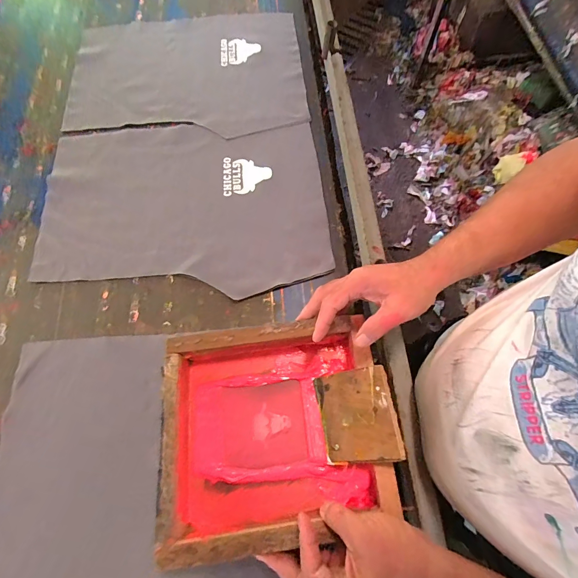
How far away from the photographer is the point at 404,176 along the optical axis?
64.13 inches

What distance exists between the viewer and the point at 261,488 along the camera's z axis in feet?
1.296

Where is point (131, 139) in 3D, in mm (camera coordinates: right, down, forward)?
(-294, -277, 612)

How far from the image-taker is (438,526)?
1.259ft

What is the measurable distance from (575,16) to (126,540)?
1.395 metres

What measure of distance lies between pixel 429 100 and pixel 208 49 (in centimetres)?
147.2

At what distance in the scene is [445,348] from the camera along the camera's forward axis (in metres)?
0.400

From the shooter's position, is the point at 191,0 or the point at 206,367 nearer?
the point at 206,367

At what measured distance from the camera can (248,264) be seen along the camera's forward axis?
525 millimetres

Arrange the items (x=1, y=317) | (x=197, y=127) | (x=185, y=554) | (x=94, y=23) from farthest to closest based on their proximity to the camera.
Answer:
1. (x=94, y=23)
2. (x=197, y=127)
3. (x=1, y=317)
4. (x=185, y=554)

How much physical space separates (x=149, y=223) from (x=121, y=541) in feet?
1.407

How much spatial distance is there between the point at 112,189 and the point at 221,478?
0.481 meters

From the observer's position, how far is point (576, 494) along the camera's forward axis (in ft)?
0.831

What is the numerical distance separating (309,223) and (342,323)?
0.198m

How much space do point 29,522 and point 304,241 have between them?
0.515 m

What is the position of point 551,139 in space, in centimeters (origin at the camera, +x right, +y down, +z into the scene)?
(107.4, -61.3, 134.7)

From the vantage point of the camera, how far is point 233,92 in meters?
0.629

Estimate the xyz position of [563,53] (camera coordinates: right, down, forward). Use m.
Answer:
(0.696, -0.598, 0.835)

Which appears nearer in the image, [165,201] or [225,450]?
[225,450]

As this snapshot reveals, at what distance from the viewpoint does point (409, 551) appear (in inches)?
11.83

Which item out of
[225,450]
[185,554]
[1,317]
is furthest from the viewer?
[1,317]

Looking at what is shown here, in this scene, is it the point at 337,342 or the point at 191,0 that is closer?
the point at 337,342

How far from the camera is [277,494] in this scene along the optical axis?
39.1 centimetres
